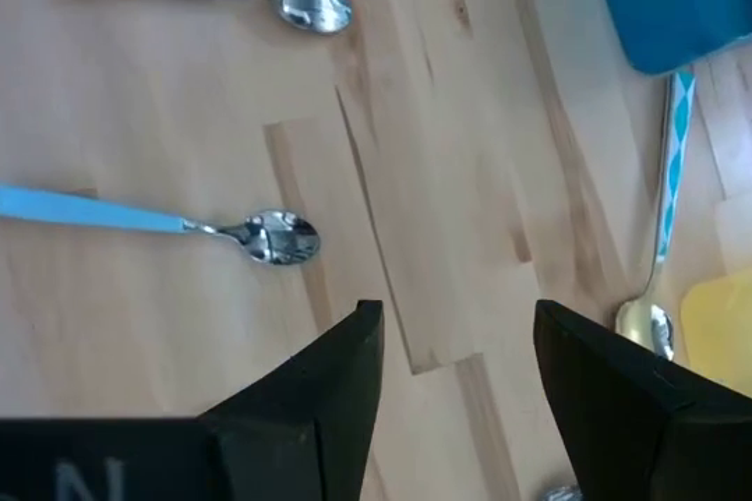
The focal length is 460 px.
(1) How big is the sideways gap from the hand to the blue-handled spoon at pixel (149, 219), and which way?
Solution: For the blue-handled spoon at pixel (149, 219): 5.9 inches left.
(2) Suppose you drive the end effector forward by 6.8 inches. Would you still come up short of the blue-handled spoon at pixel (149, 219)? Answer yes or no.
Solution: no
